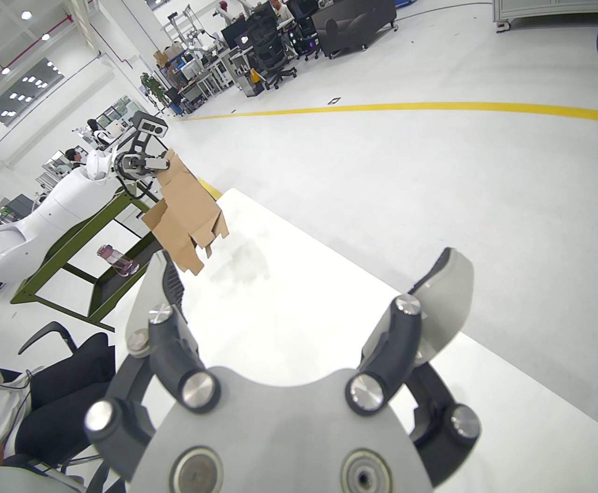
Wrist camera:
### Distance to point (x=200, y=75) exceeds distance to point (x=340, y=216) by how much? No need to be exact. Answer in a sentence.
The depth of point (x=200, y=75) exceeds that of point (x=340, y=216) by 2.8 m.

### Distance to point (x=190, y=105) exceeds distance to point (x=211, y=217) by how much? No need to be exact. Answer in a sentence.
The depth of point (x=190, y=105) exceeds that of point (x=211, y=217) by 4.2 m.

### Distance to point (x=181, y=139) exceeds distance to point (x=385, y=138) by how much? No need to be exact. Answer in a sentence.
The depth of point (x=181, y=139) exceeds that of point (x=385, y=138) by 2.3 m.

